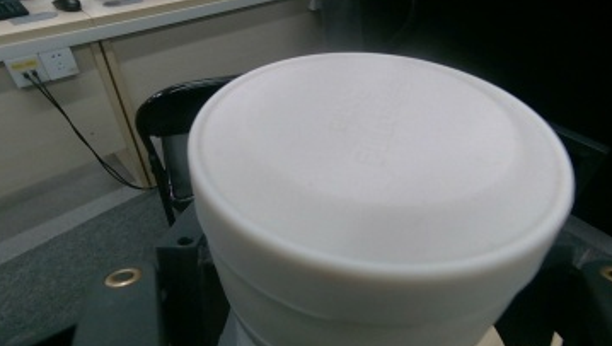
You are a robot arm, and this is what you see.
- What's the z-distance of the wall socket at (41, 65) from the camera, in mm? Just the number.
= 1087
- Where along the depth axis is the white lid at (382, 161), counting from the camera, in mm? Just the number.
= 63
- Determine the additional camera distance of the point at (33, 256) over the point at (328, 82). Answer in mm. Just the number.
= 1227
